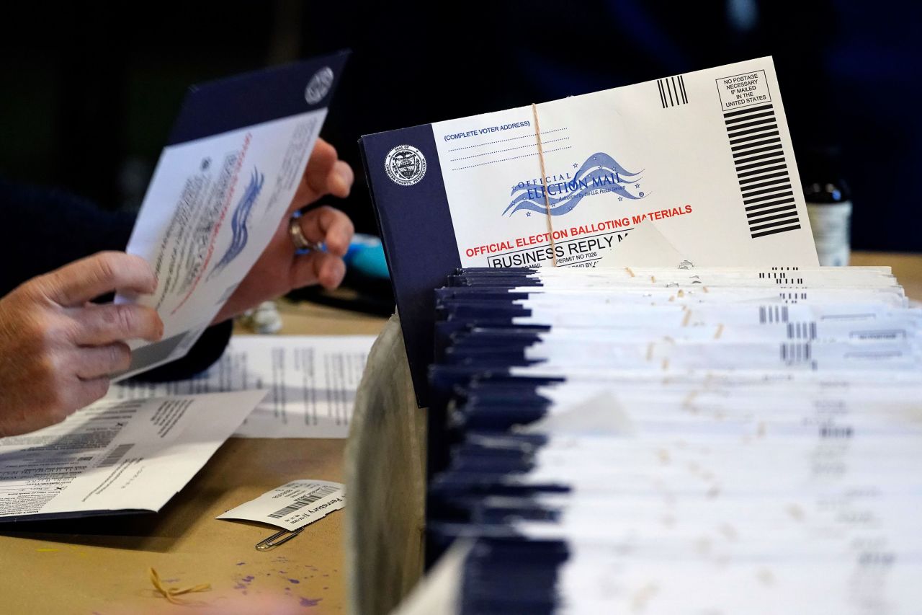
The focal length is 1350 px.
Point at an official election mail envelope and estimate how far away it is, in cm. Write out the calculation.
Location: (589, 183)
Edges: (379, 220), (792, 153)
Apparent size = √((792 - 379)² + (220 - 153)²) = 418 px
Physical size ≈ 23.5 cm
Depth = focal length × physical size / apparent size = 1350 × 23.5 / 418 = 75.9 cm
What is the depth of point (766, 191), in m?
0.765
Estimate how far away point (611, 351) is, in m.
0.643
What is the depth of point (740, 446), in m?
0.604
